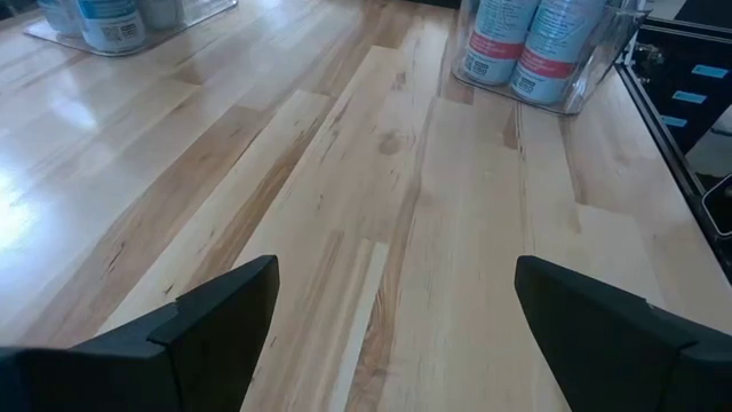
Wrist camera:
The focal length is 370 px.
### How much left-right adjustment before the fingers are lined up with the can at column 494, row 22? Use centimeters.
11.6 centimetres right.

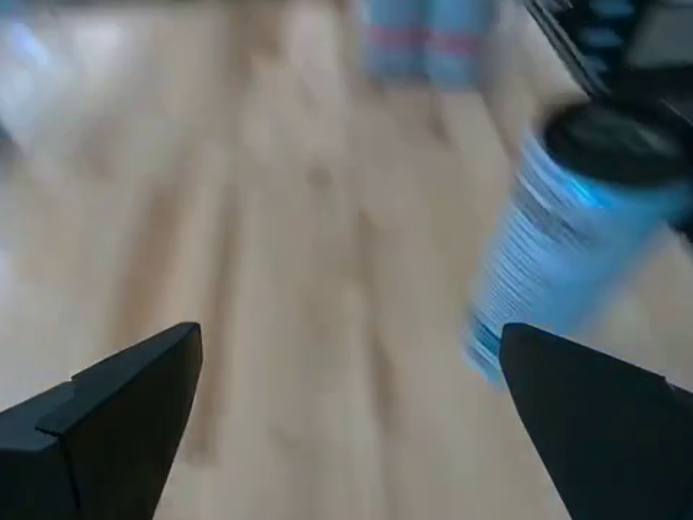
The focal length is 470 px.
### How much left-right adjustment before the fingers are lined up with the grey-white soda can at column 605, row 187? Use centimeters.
8.4 centimetres right.

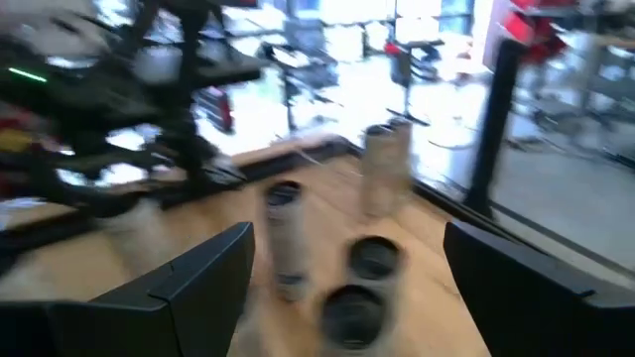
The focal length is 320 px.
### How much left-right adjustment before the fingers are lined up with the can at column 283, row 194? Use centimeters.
5.7 centimetres left.

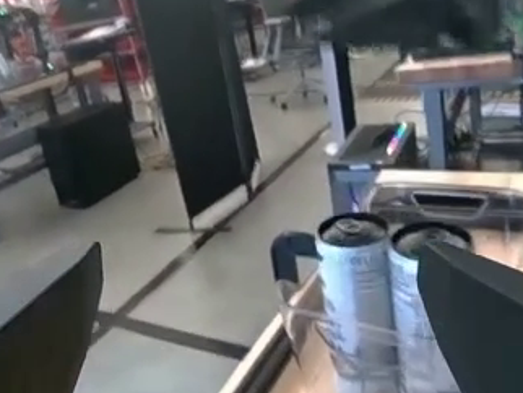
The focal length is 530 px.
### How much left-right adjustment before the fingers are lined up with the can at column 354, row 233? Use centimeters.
9.0 centimetres right.

